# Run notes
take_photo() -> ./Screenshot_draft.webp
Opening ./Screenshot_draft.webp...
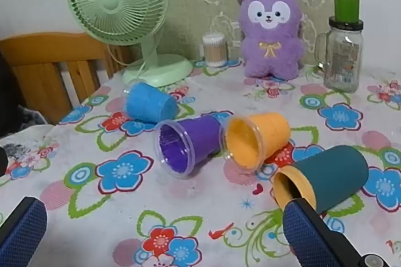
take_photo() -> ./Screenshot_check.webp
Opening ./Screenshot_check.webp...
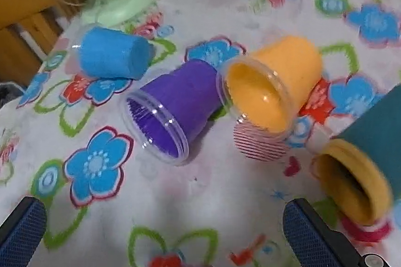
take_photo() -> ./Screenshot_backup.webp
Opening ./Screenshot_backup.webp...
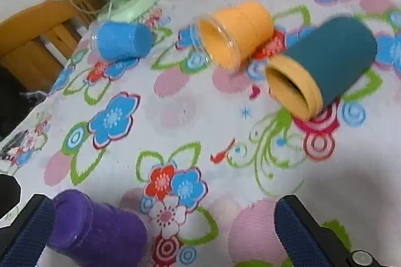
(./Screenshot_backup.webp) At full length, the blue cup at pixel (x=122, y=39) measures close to 0.10m.
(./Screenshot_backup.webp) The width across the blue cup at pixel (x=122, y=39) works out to 0.06m.
